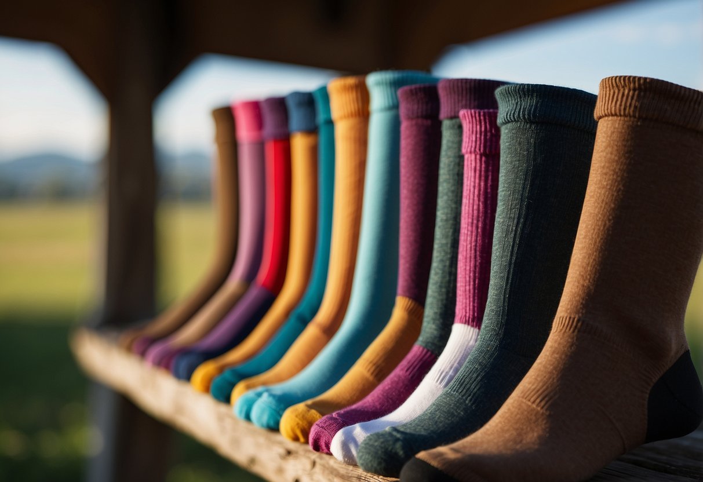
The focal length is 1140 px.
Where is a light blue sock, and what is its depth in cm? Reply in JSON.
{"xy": [368, 259], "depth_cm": 115.1}
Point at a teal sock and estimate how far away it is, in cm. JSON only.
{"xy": [514, 267], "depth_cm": 95.8}
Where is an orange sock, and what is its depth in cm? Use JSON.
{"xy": [341, 230], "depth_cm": 120.5}
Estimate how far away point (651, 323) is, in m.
0.929
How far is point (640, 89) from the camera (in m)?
0.899
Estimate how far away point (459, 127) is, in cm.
103.1
